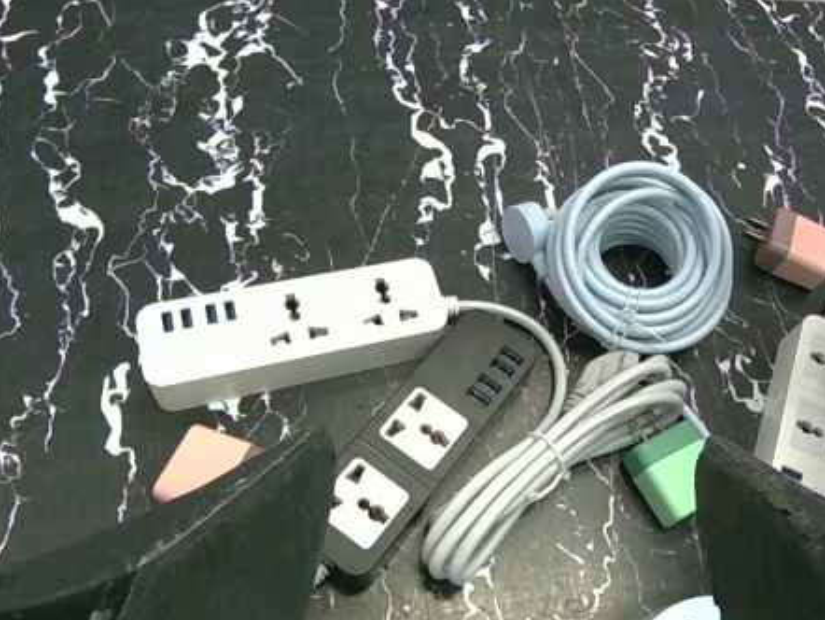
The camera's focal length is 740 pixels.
jaw tip to the white power strip at 249,340 distance:
270 millimetres
gripper advance to level with the green adapter:
128 millimetres
the green adapter left-right offset:
76 millimetres right
